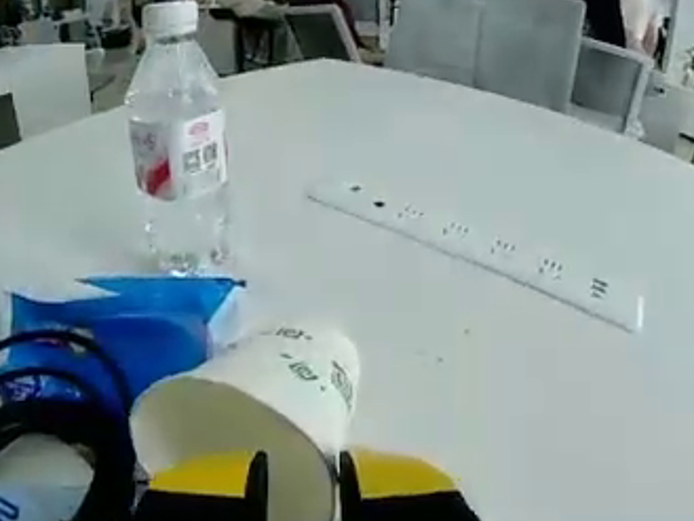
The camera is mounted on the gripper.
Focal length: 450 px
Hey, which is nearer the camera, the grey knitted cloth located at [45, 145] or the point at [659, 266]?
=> not in this picture
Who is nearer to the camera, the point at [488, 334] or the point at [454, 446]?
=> point at [454, 446]
